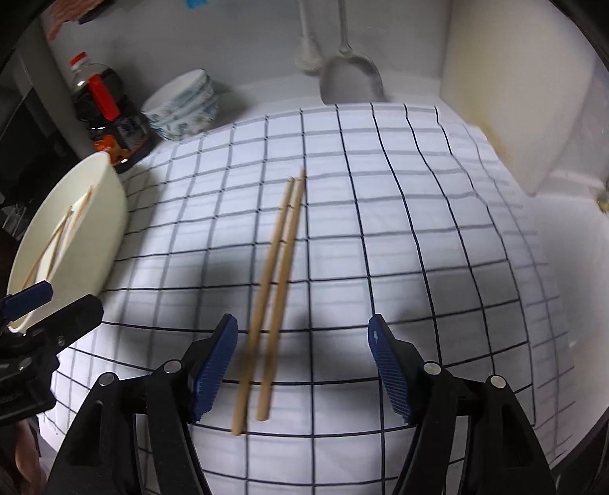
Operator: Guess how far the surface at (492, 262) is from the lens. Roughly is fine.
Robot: roughly 7 inches
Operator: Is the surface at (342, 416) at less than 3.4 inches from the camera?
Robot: no
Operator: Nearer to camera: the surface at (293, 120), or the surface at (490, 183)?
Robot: the surface at (490, 183)
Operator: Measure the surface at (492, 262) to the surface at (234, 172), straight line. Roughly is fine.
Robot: roughly 11 inches
